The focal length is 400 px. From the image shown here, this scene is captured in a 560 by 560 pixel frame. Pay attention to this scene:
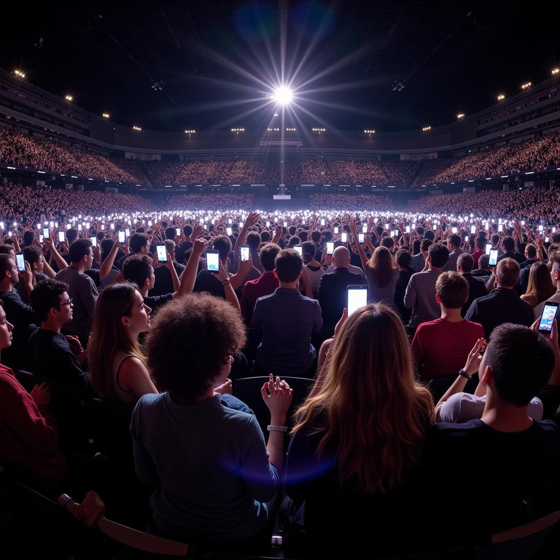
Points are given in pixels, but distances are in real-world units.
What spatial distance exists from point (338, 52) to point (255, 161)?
26.7 m

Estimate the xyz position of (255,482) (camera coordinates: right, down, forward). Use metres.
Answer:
(-0.11, 0.87, 1.72)

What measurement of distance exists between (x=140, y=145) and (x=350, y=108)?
97.2 feet

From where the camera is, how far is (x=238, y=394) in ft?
9.86

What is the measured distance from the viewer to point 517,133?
39219 mm

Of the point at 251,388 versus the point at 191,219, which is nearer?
the point at 251,388

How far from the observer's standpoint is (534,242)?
370 inches

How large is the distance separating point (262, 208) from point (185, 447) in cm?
5178

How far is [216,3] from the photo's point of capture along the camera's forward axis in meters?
23.5

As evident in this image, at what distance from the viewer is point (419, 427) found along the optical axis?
1.82m

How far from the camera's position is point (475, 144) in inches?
1895

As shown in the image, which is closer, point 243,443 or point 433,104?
point 243,443

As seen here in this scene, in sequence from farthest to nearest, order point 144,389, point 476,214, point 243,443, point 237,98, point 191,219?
point 237,98 > point 476,214 > point 191,219 > point 144,389 > point 243,443

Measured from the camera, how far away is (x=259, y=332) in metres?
4.84

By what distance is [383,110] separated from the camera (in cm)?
5209

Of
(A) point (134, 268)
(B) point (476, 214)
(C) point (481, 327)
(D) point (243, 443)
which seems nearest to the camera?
(D) point (243, 443)

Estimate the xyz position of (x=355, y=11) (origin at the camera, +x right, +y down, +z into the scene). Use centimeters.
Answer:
(462, -1639, 2456)

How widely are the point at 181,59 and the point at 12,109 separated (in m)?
14.5

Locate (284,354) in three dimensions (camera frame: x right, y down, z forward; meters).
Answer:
(0.04, 0.73, 3.98)

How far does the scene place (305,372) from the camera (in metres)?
4.12

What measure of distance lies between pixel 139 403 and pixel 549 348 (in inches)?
75.7

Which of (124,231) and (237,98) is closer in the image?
(124,231)

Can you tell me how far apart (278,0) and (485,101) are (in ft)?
100
